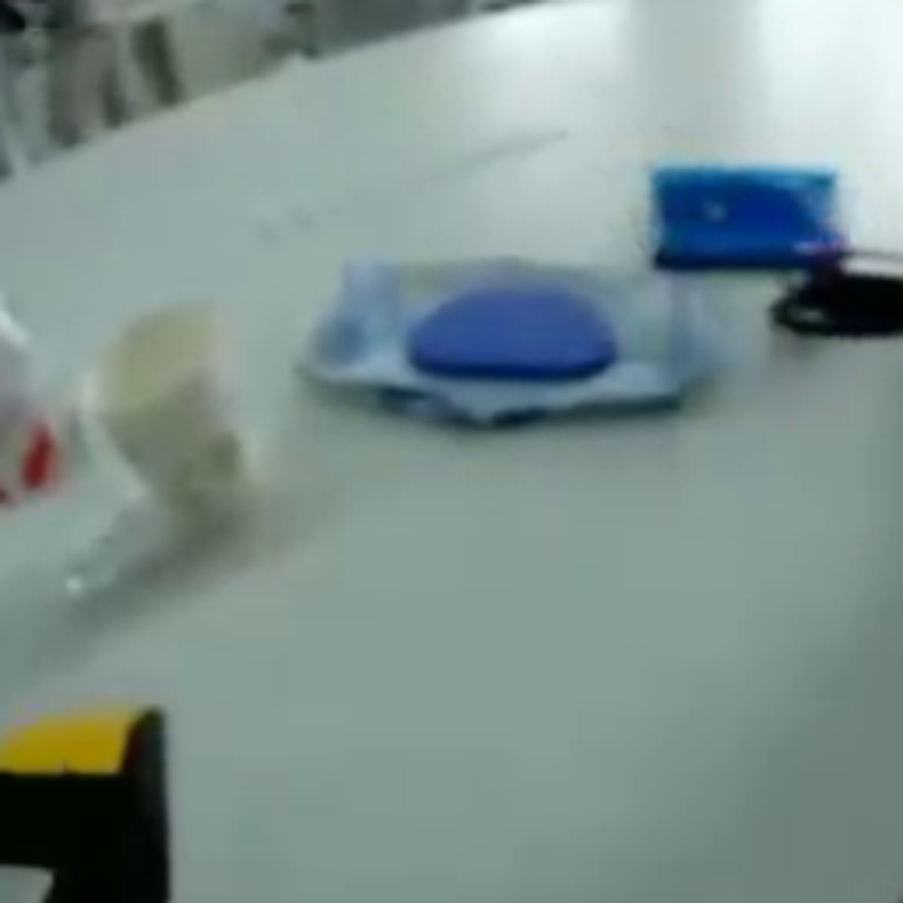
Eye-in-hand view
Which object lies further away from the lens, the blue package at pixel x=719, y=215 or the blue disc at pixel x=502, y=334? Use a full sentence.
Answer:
Given the blue package at pixel x=719, y=215 and the blue disc at pixel x=502, y=334, the farther one from the lens is the blue package.
